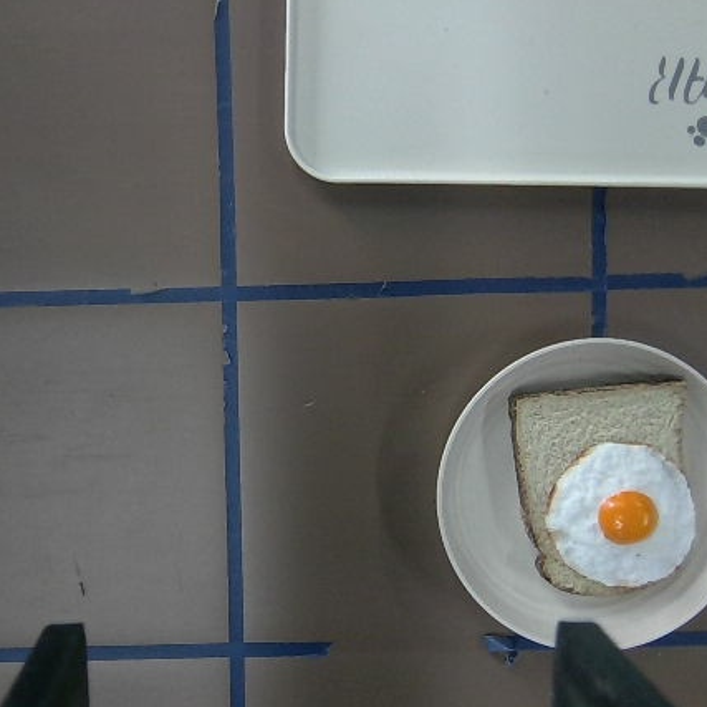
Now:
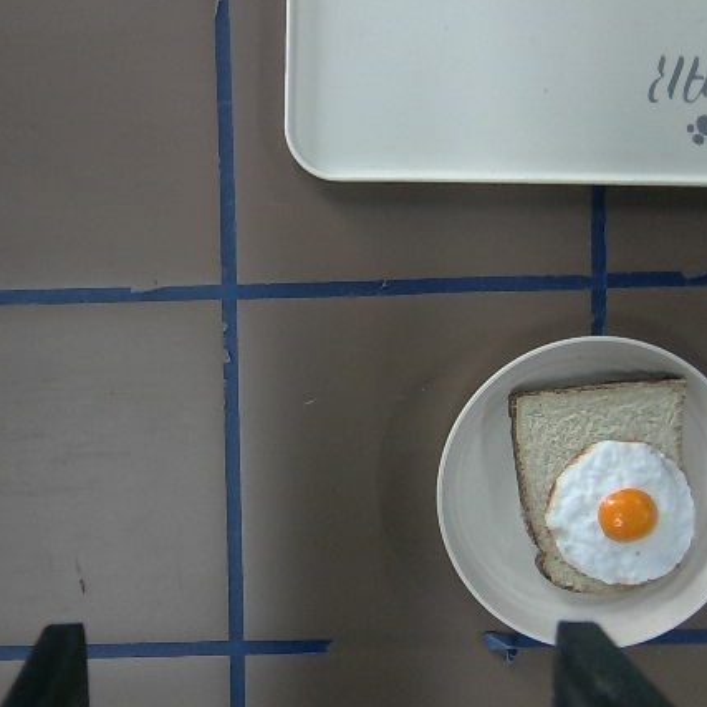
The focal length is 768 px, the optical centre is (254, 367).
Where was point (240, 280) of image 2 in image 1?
[240, 282]
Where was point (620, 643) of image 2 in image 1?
[620, 644]
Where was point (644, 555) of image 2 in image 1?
[645, 557]
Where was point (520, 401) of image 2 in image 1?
[521, 403]
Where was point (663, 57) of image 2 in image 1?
[663, 58]
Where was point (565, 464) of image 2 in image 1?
[565, 466]
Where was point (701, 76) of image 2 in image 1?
[701, 78]
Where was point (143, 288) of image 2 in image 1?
[143, 290]
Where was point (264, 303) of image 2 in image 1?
[264, 305]
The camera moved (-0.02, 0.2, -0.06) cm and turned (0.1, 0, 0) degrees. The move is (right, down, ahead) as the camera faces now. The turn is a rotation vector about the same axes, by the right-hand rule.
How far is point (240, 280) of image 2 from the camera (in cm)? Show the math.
Match in image 1: (240, 282)
Lens distortion: small
Corrected for the turn = (240, 282) rotated by (-0.1, 0, 0) degrees = (240, 283)
Disparity in y = 283 − 280 = 3 px, too small to triangulate
Depth ≈ 50.0 cm
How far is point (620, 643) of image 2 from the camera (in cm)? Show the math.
Match in image 1: (620, 644)
Lens distortion: small
Corrected for the turn = (620, 644) rotated by (-0.1, 0, 0) degrees = (620, 646)
Disparity in y = 646 − 643 = 3 px, too small to triangulate
Depth ≈ 48.4 cm
